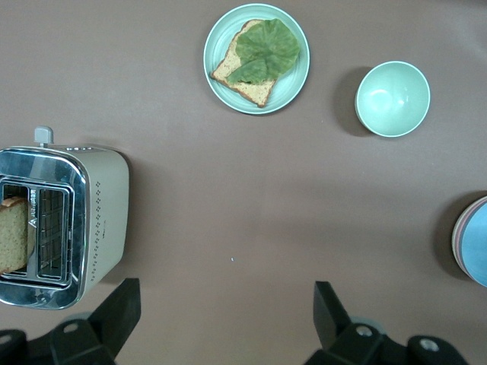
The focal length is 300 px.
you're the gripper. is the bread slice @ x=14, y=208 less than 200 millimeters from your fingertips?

no

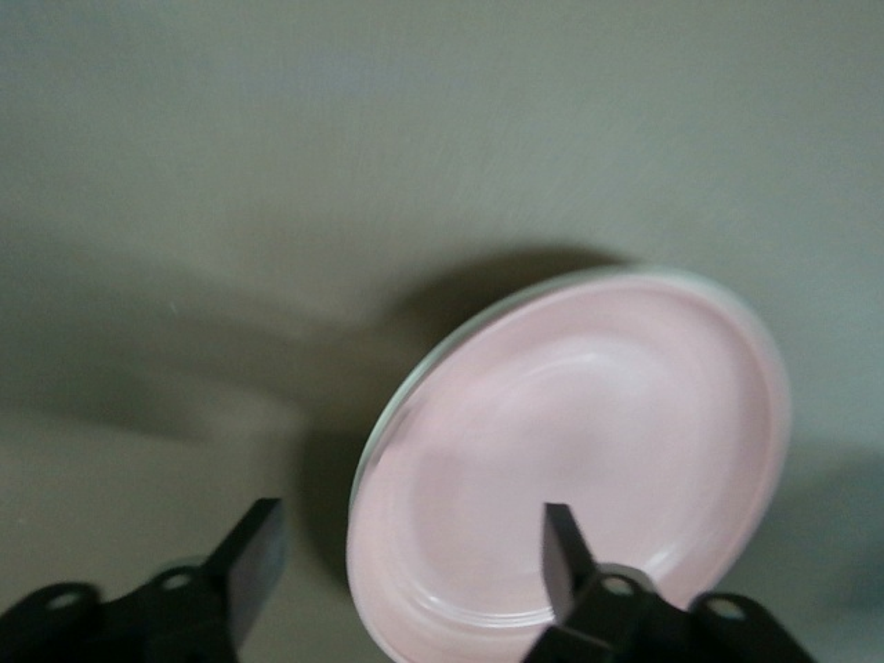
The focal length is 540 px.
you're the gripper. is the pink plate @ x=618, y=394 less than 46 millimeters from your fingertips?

no

